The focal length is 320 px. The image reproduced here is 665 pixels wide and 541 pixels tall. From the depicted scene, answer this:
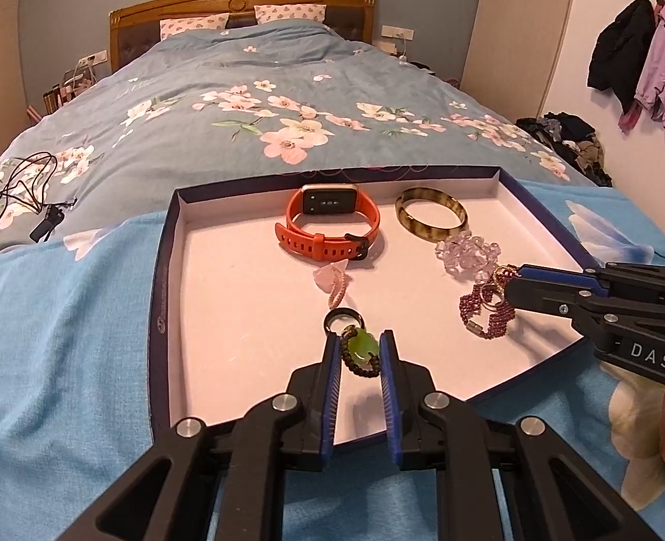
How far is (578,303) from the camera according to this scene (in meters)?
0.118

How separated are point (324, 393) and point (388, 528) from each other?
8.1cm

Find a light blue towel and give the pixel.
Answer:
[47, 341]

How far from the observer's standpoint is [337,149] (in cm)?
45.4

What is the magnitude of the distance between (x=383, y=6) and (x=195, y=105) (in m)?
1.968

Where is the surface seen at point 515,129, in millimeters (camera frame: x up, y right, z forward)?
(419, 539, 757)

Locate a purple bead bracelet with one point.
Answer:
(488, 310)

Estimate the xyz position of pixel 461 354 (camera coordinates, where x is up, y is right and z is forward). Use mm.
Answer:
(-48, 73, 164)

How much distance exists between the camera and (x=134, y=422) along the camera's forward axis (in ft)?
0.400

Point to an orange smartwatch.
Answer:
(334, 228)

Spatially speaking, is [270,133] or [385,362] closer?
[385,362]

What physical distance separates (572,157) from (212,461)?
5.526ft

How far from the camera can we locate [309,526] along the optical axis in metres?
0.101

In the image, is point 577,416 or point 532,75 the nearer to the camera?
point 577,416

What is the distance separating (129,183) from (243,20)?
1.762 m

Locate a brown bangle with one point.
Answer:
[432,220]

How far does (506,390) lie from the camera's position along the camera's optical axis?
5.60 inches

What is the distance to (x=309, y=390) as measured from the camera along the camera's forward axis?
0.090m

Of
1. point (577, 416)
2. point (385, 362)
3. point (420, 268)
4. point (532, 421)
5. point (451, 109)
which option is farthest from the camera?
point (451, 109)

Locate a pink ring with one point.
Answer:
(334,282)

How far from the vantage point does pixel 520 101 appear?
159.4cm

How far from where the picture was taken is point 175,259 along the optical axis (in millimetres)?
187
